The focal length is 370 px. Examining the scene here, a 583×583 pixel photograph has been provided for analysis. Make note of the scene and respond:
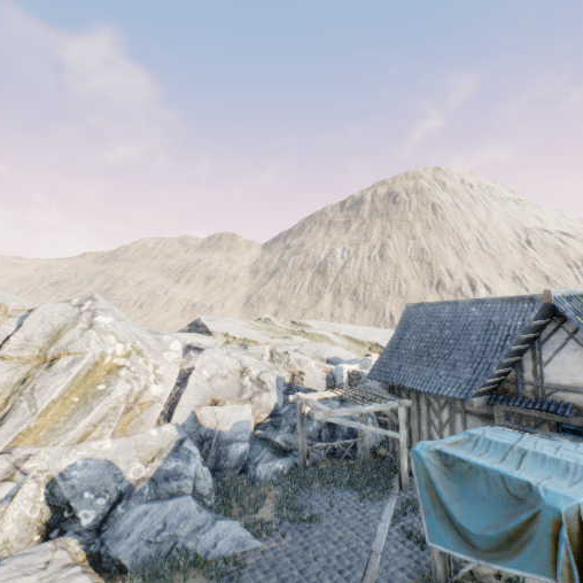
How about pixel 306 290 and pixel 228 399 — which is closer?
pixel 228 399

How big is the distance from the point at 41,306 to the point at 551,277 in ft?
243

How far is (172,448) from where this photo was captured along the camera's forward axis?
1316 centimetres

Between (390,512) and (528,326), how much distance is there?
6.90 meters

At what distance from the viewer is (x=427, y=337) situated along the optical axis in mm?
13992

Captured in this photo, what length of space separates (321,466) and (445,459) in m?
8.09

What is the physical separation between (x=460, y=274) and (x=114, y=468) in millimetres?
67398

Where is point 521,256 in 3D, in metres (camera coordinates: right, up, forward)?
(46.02, 6.82, 70.23)

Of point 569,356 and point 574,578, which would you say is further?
point 569,356

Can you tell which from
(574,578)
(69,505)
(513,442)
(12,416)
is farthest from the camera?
(12,416)

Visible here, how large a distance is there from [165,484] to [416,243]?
245 ft

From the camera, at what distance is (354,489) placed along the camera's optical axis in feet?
41.1

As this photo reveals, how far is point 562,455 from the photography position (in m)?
6.87

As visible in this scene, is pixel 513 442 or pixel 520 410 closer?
pixel 513 442

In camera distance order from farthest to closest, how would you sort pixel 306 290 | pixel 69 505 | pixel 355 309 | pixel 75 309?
pixel 306 290 → pixel 355 309 → pixel 75 309 → pixel 69 505

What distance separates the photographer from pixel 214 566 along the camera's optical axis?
8999mm

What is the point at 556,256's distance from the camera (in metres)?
68.7

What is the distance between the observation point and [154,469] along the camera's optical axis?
12.4m

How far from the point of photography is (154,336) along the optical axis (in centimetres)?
1818

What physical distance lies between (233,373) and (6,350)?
939 centimetres

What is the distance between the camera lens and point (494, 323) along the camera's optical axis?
11965 mm

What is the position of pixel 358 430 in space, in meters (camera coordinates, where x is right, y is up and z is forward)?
(3.03, -6.22, 16.07)

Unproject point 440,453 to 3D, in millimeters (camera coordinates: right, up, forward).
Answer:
(3171, -3459, 7554)
